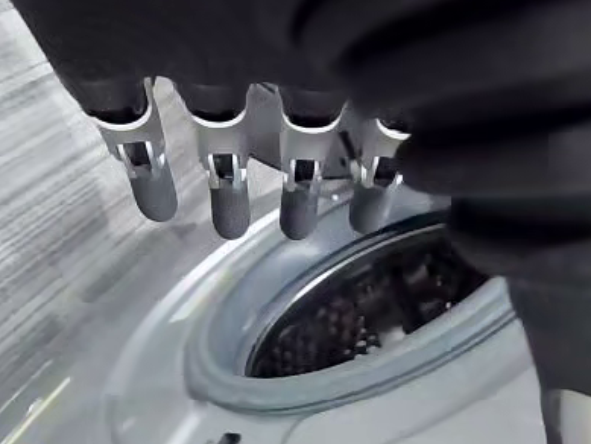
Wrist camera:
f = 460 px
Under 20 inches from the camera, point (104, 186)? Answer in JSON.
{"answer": false}

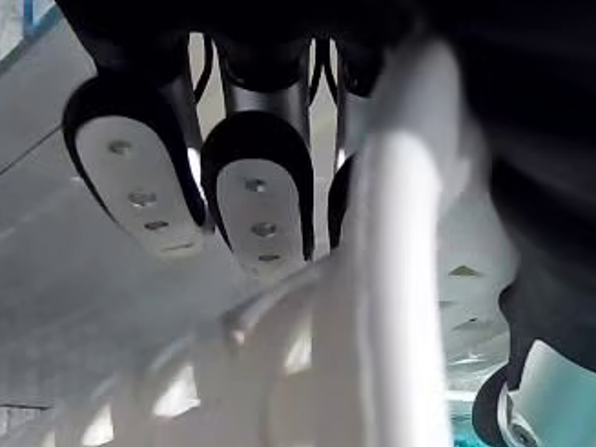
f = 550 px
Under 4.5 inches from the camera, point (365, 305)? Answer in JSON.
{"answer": true}

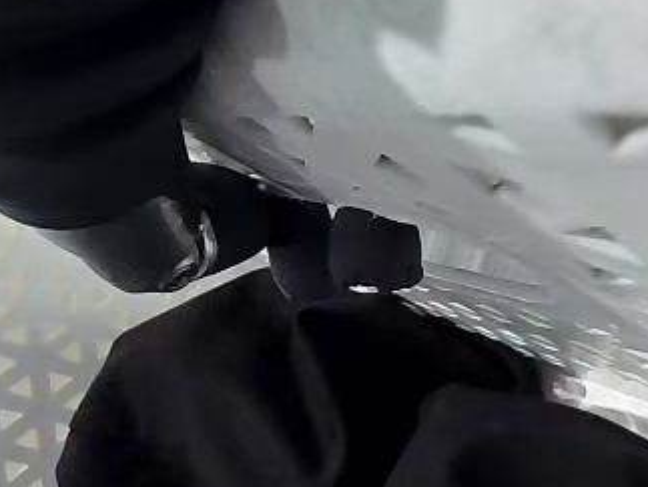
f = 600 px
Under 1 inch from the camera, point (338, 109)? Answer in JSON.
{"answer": false}

